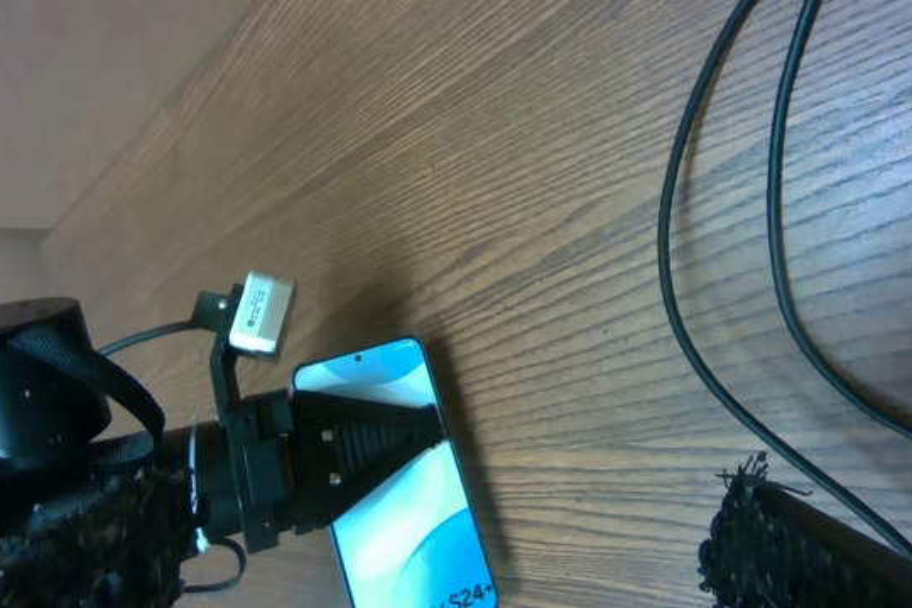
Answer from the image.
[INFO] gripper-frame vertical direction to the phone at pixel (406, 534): down
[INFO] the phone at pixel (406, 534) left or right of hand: left
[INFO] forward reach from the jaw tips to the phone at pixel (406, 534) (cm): 14.0
